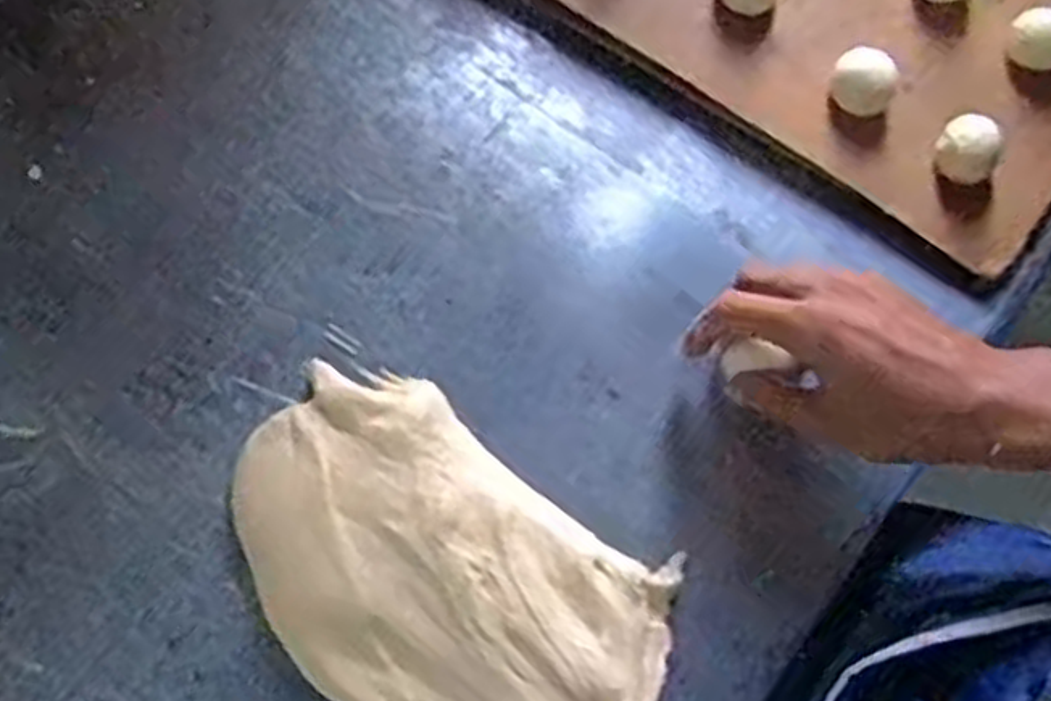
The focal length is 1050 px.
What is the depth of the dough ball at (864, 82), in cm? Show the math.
Opposite edges: (864, 45), (864, 120)
Physical size ≈ 4.0 cm
Apparent size = 120 - 45 = 75 px
Distance = focal length · physical size / apparent size = 1050 · 4.0 / 75 = 56.0 cm
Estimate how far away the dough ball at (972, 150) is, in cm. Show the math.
Opposite edges: (967, 113), (967, 187)
Physical size ≈ 3.9 cm
Apparent size = 187 - 113 = 74 px
Distance = focal length · physical size / apparent size = 1050 · 3.9 / 74 = 55.3 cm
